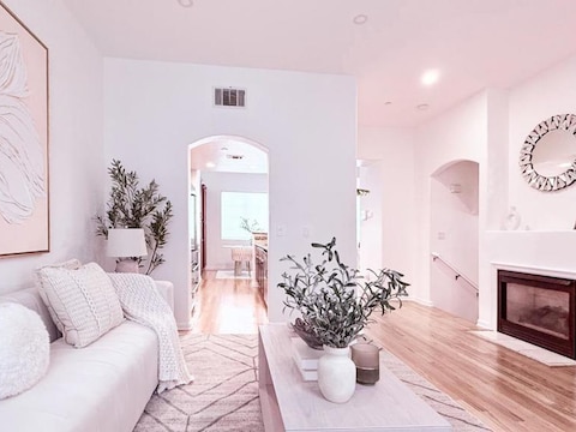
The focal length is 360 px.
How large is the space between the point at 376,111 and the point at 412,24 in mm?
2080

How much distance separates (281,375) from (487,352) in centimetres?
273

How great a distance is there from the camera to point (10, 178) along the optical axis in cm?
194

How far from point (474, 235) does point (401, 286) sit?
16.1 feet

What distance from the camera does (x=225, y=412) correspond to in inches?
84.6

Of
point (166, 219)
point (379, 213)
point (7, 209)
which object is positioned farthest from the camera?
point (379, 213)

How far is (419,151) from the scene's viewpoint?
5750 mm

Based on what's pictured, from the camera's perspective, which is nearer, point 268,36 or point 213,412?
point 213,412

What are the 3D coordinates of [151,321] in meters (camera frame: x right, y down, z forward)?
(-0.89, 0.68, 2.29)

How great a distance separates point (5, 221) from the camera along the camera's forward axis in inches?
75.1

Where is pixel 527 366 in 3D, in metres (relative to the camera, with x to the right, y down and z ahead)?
(1.98, 1.25, 3.11)

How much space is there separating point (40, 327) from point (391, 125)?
5429mm

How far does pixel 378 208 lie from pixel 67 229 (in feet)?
14.6

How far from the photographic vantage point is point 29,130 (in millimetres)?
2136

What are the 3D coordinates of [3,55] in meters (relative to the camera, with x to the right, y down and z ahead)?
(-1.57, -0.88, 1.90)

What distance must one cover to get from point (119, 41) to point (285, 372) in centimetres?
327

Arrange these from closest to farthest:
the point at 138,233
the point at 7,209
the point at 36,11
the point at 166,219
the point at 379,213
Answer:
the point at 7,209 → the point at 36,11 → the point at 138,233 → the point at 166,219 → the point at 379,213

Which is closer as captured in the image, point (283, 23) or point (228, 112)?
point (283, 23)

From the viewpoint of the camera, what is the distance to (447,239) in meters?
5.52

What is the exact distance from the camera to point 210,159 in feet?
24.5

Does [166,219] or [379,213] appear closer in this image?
[166,219]

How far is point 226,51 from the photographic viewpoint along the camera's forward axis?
11.6ft

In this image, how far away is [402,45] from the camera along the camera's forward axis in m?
3.43
